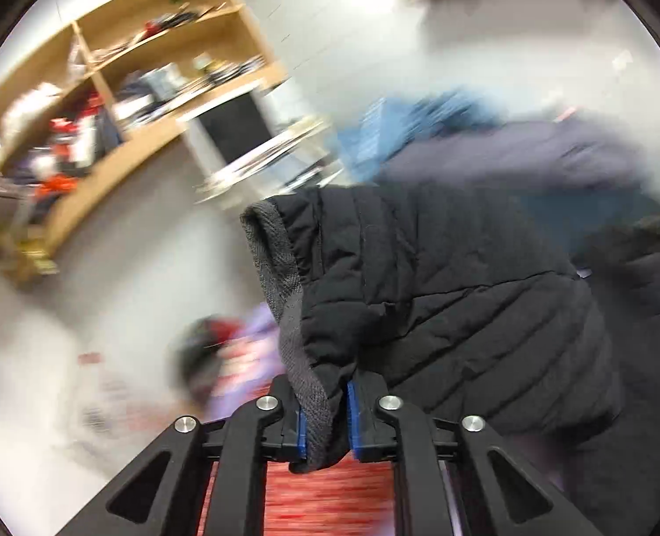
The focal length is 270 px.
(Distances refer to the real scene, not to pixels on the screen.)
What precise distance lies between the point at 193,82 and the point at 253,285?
1068mm

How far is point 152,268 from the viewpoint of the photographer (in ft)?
3.548

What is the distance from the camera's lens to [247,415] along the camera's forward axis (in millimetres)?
74

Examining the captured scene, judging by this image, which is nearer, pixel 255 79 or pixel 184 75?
pixel 184 75

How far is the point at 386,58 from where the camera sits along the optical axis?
131.8cm

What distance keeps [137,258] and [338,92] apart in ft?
5.870

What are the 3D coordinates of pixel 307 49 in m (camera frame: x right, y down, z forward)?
(-0.168, -1.708, 1.579)

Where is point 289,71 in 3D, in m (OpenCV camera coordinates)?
(-0.344, -1.712, 1.875)

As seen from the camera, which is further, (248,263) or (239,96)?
(248,263)

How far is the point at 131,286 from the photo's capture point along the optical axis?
3.307 feet

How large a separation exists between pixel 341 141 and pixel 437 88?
70.8 centimetres

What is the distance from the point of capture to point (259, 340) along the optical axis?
60.2cm

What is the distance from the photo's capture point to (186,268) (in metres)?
1.204

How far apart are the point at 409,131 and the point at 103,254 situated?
1661 millimetres

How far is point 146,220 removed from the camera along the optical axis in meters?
1.037

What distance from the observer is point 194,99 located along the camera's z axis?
0.798 m
